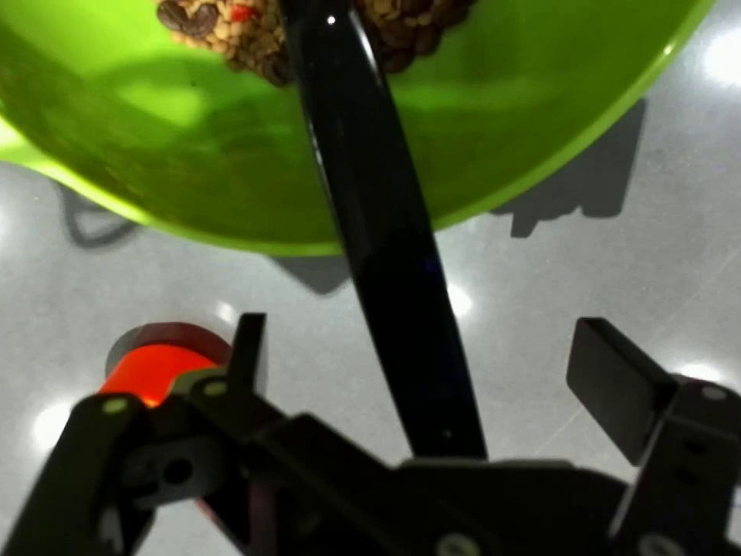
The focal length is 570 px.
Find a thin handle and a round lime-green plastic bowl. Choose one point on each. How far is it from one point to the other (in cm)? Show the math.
Thin handle: at (350, 110), depth ≈ 12.0 cm
Round lime-green plastic bowl: at (120, 110), depth ≈ 17.4 cm
Gap across the image ≈ 6.9 cm
Depth gap = 17.4 - 12.0 = 5.4 cm
Distance = √(gap across the image² + depth gap²) = √(6.9² + 5.4²) = 8.8 cm
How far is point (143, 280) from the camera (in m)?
0.24
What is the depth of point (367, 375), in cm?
25.9
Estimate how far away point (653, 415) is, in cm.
12.6
